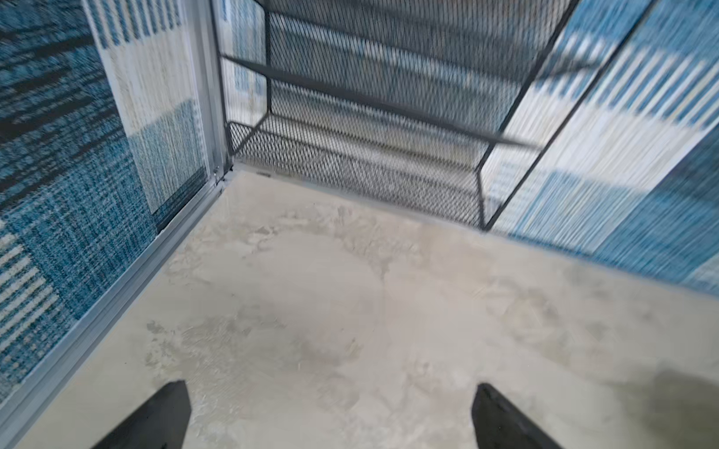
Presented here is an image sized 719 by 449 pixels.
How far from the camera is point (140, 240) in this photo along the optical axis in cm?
37.2

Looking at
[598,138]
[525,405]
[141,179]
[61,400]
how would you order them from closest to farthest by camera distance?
1. [61,400]
2. [525,405]
3. [141,179]
4. [598,138]

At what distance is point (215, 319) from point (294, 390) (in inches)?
4.15

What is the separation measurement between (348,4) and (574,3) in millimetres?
228

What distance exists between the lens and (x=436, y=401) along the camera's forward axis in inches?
11.24

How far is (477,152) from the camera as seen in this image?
433 mm

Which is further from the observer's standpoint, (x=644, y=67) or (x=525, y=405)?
(x=644, y=67)

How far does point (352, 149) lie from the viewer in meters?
0.438

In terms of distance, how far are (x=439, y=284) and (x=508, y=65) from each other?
10.21 inches

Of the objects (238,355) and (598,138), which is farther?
(598,138)

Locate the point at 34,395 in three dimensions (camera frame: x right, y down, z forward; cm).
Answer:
(-29.0, 14.4, 23.1)

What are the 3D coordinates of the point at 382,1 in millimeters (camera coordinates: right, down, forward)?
(24, -243, 356)

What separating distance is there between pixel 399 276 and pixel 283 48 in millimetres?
322

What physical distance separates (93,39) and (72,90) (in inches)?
2.04

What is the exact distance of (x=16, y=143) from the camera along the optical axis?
0.209m

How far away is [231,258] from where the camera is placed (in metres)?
0.346

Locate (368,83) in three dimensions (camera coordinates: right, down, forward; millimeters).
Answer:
(9, -180, 414)

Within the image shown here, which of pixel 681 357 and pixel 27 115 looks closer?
pixel 27 115

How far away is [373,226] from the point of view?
44.4cm

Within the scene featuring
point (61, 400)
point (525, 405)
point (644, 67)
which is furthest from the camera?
point (644, 67)

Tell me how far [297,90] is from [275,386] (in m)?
0.358

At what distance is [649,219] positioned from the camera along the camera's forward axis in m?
0.479

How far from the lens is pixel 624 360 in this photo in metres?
0.370
